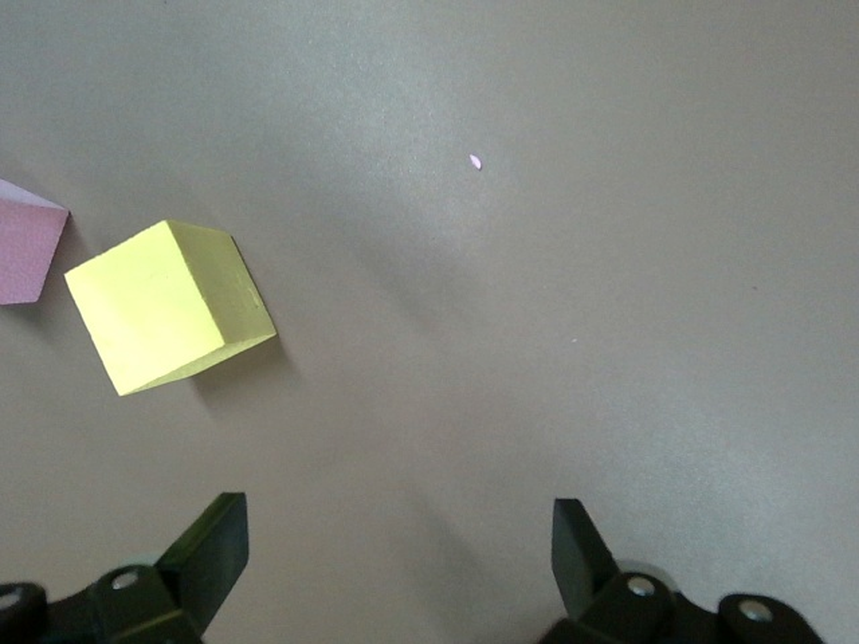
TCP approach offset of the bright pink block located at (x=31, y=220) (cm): 12
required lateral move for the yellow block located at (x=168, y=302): left
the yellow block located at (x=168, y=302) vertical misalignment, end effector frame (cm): 7 up
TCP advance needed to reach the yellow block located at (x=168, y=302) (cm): 8
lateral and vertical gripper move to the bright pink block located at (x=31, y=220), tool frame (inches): 8 left / 4 up
